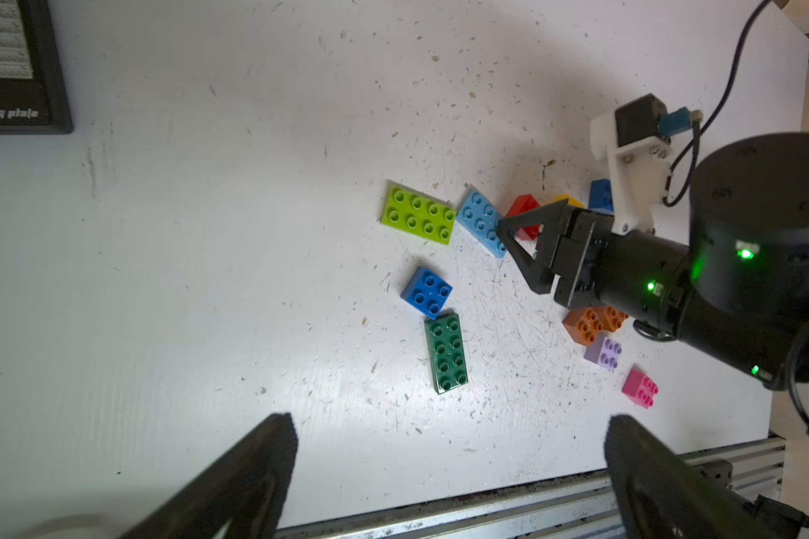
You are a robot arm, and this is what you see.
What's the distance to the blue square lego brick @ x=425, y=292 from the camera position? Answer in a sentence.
The z-distance from the camera to the blue square lego brick @ x=425, y=292 is 10.9 in.
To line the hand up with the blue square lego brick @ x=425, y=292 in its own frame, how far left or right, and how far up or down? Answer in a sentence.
The alignment correction needed for the blue square lego brick @ x=425, y=292 in the gripper frame is 0.9 in left and 2.6 in down.
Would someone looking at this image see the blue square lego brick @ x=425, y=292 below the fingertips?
No.
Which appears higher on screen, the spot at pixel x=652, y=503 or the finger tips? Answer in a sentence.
The finger tips are higher in the camera image.
